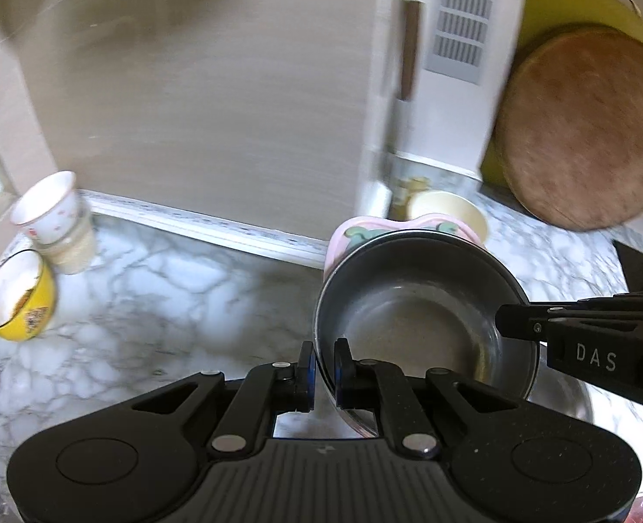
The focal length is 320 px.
- How far back from the lens is pixel [103, 287]? Tell me briefly.
- Around 377 mm.
- How far back from the lens is pixel [355, 39]? Tell me briefly.
- Around 178 mm.
- How far back from the lens is pixel [497, 248]? Tell me briefly.
- Around 443 mm.
- How far back from the lens is pixel [293, 221]? Tell me briefly.
- Around 326 mm.
- How far back from the lens is pixel [413, 367]? Tell me briefly.
- Around 180 mm.
- How far back from the lens is pixel [277, 403]? Tell me briefly.
- Around 97 mm.
- Not the pixel distance, the real one: how far is pixel [293, 221] from pixel [277, 403]? Answer in a sentence.
- That's roughly 245 mm.
